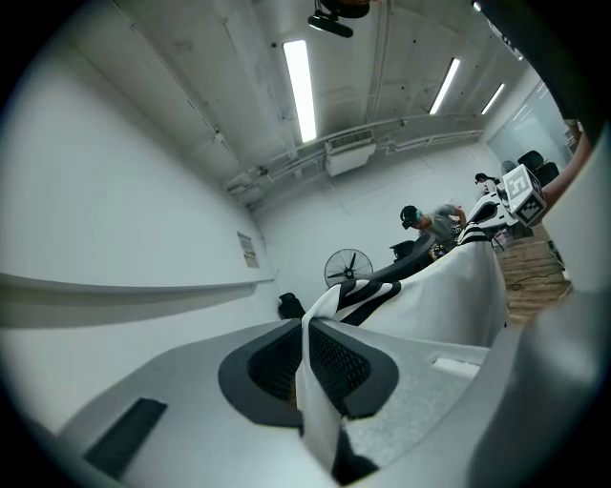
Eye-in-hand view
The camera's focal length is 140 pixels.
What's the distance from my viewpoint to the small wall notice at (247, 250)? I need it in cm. approx. 212 centimetres
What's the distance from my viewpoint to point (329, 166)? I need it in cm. approx. 258 centimetres
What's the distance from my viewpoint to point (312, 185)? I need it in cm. approx. 302 centimetres
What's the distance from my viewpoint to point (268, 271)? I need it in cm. approx. 255 centimetres
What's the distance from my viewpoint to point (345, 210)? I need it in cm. approx. 286 centimetres
